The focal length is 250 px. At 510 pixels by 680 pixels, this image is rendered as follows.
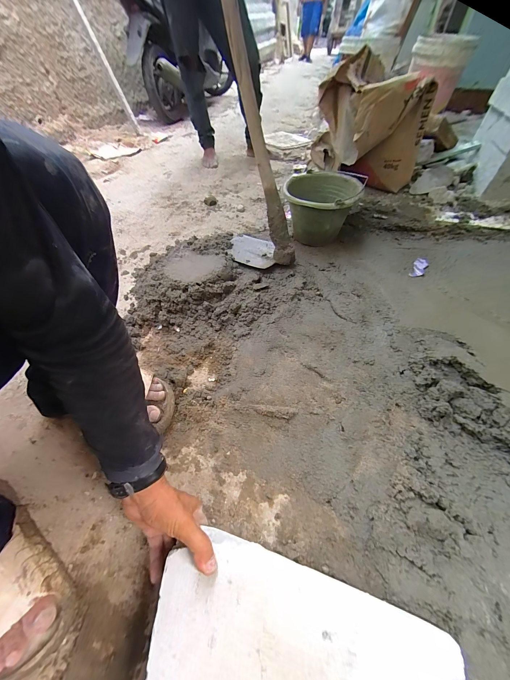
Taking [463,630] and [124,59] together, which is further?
[124,59]

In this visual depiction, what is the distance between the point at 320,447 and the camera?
1.559ft

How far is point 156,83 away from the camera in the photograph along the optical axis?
1.911m

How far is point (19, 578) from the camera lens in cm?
34.1

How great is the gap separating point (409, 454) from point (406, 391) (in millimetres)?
129

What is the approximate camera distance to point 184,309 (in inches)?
26.89

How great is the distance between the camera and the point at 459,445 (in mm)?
477

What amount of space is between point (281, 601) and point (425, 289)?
30.49 inches

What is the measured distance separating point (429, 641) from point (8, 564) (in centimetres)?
54.9

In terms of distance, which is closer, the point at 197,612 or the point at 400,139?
the point at 197,612

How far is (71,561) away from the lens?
395 mm

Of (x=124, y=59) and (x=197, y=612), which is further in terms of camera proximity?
(x=124, y=59)

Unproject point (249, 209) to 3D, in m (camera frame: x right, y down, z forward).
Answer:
(-0.026, -0.596, 1.145)

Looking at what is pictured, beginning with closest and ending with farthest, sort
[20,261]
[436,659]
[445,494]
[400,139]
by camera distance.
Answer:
[20,261], [436,659], [445,494], [400,139]

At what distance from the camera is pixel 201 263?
76.9 cm

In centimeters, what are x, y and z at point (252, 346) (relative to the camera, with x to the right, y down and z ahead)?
(-0.6, 1.6, 63.5)

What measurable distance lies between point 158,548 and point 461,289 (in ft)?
3.026

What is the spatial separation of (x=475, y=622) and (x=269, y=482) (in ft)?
1.014

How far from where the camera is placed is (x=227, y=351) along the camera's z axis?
2.077 ft

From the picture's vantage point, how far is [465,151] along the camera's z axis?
44.85 inches

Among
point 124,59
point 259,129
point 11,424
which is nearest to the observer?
point 11,424

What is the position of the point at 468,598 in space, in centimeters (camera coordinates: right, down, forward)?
(28.9, 35.0, 33.8)

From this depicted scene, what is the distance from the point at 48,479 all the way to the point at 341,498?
532 mm
